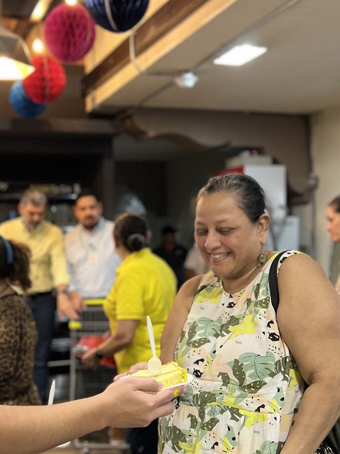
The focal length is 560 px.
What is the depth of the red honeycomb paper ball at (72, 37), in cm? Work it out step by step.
Endpoints: (67, 4), (67, 63)
True span ~ 31.9 cm
Span in the image = 63 - 4 = 59 px
Distance = focal length * true span / span in the image = 560 * 31.9 / 59 = 302.8 cm
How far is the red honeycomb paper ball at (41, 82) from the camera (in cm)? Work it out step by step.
Endpoints: (44, 55), (44, 104)
True span ~ 33.0 cm
Span in the image = 104 - 55 = 49 px
Distance = focal length * true span / span in the image = 560 * 33.0 / 49 = 377.1 cm
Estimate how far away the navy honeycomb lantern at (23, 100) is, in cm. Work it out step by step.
Endpoints: (11, 84), (42, 113)
True span ~ 32.9 cm
Span in the image = sqrt((42 - 11)**2 + (113 - 84)**2) = 42 px
Distance = focal length * true span / span in the image = 560 * 32.9 / 42 = 438.7 cm
